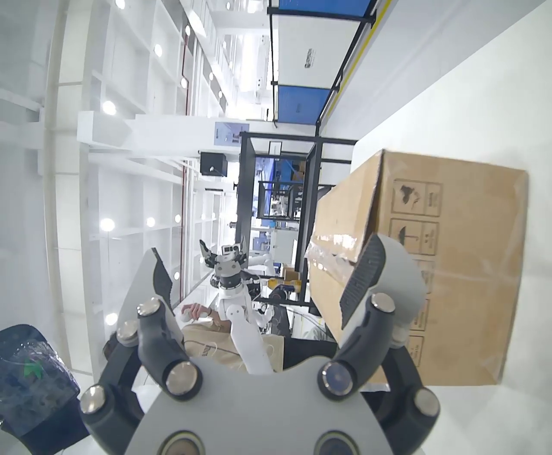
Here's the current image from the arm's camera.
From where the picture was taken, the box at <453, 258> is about 21.1cm away.
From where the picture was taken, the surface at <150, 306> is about 7.6cm away.
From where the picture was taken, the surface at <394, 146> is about 48.8cm away.
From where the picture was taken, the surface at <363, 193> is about 23.7cm away.
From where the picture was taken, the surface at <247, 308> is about 61.8cm away.
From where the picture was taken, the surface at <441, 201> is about 20.8cm away.
